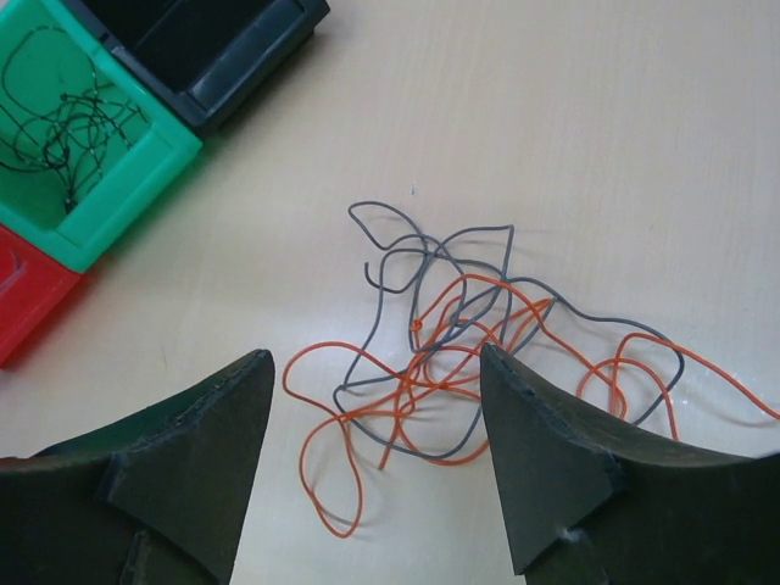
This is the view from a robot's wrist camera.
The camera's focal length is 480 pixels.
**Question:** Could you work out how far sideways the hand must move to line up with the green plastic bin at (90, 146) in centimeters? No need to be exact.
**Answer:** 23 cm left

**Question:** Could you work out how far sideways the hand must move to line up with the black plastic bin at (201, 54) in centimeters? No need to be exact.
**Answer:** 14 cm left

**Question:** Question for the scene: gripper goes 67 cm ahead in its facing direction — is the black plastic bin at (201, 54) still beyond it?
**Answer:** No

**Question:** What distance along the pointing axis separates the jaws from the green plastic bin at (90, 146) in centimeters? No need to be exact.
**Answer:** About 25 cm

